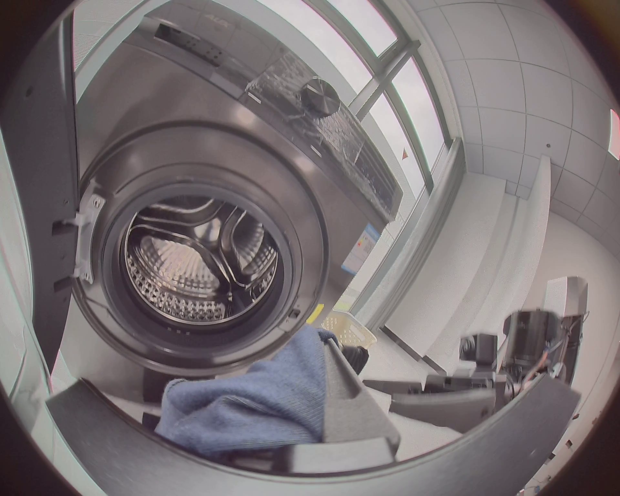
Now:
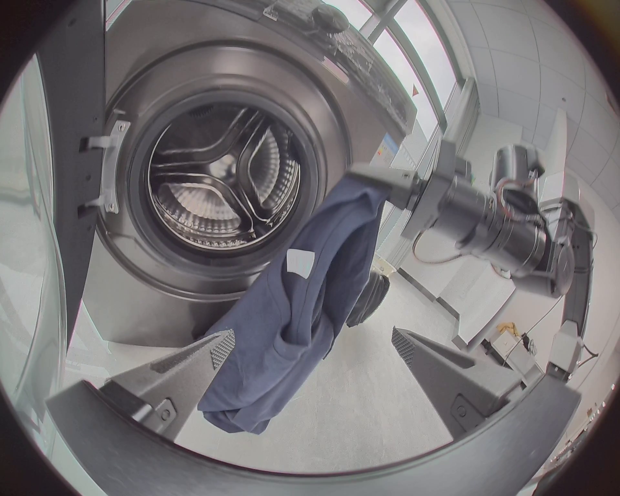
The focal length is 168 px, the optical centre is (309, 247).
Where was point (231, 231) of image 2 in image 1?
[209, 292]
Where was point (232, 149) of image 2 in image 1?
[216, 216]
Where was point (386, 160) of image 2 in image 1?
[366, 249]
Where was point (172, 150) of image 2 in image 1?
[157, 205]
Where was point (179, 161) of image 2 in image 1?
[163, 219]
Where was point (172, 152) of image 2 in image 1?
[158, 207]
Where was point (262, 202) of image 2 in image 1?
[243, 268]
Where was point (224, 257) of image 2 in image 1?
[196, 332]
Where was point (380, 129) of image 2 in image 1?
[361, 222]
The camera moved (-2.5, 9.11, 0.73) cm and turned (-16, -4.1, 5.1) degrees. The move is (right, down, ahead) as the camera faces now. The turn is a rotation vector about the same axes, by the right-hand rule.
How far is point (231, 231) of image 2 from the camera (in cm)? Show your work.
Same point in image 1: (209, 292)
Lens distortion: too large to triangulate
Estimated depth ≈ 53.7 cm
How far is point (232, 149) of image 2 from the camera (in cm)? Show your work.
Same point in image 1: (216, 216)
Lens distortion: too large to triangulate
Estimated depth ≈ 41.5 cm
